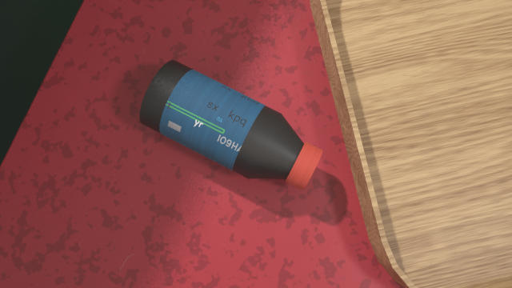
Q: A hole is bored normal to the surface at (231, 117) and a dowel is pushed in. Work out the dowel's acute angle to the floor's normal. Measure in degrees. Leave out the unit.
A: 9
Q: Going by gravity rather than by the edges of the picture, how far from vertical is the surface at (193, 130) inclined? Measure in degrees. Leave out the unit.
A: 54
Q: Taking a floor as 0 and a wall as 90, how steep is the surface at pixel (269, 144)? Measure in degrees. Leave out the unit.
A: 26
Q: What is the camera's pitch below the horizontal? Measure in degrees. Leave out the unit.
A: 82
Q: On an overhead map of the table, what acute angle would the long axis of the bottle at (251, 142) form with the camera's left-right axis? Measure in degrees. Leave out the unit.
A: 27
